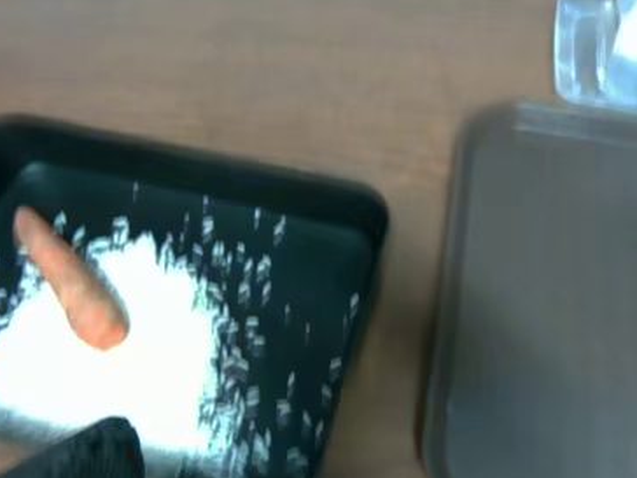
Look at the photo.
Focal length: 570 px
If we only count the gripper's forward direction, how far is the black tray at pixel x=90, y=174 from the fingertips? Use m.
roughly 0.295 metres
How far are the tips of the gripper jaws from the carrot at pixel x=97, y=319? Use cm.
roughly 26.1 centimetres
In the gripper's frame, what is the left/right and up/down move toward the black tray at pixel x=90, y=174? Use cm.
21.4 centimetres to the left and 5.6 centimetres down
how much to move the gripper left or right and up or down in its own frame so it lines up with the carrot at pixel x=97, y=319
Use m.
0.163 metres to the left and 0.097 metres down
